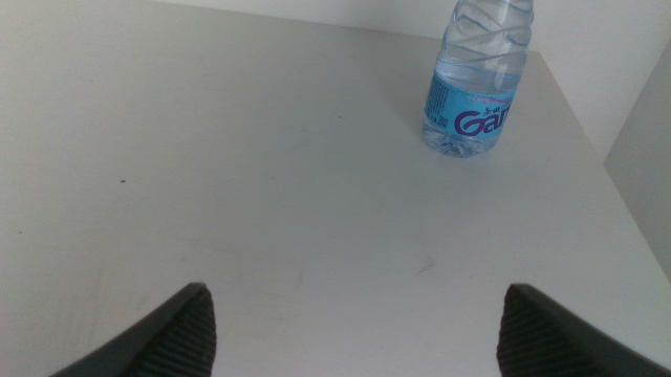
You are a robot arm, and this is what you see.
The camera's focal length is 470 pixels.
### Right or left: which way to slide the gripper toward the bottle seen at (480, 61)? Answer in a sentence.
With respect to the fingers, the bottle seen at (480, 61) is located on the right.

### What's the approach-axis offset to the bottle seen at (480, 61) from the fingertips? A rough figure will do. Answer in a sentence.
The approach depth from the fingertips to the bottle seen at (480, 61) is about 26 centimetres.

